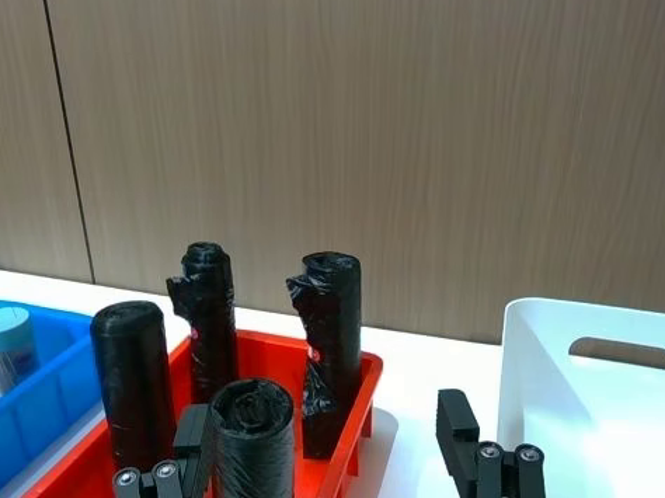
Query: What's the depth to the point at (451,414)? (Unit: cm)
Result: 14.9 centimetres.
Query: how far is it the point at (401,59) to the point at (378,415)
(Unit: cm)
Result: 33.8 centimetres.
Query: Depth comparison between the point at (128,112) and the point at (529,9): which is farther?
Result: The point at (128,112).
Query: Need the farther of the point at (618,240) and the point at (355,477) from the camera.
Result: The point at (618,240).
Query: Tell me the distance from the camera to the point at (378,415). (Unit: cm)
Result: 50.7 centimetres.
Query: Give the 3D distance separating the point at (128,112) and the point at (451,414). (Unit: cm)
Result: 59.5 centimetres.
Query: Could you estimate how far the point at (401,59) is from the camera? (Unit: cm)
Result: 53.4 centimetres.
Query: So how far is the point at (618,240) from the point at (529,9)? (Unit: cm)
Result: 23.4 centimetres.
